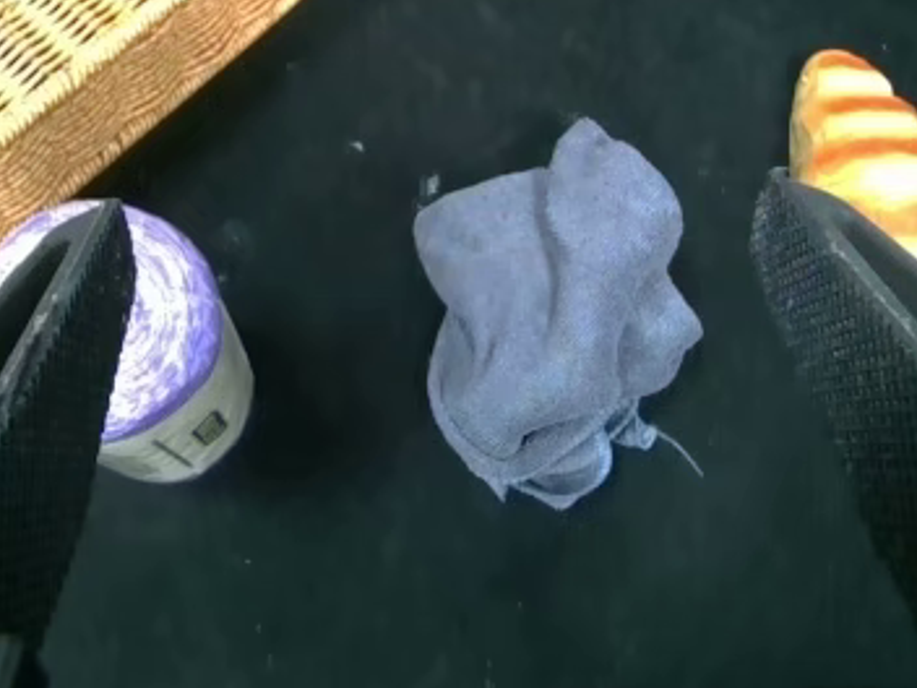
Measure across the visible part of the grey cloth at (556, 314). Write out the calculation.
Physical size ≈ 11.8 cm
Edges: (532, 169), (586, 492)
Apparent size = √((586 − 532)² + (492 − 169)²) = 327 px
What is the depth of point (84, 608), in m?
0.284
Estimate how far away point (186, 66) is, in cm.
33.6
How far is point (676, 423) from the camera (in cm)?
32.1
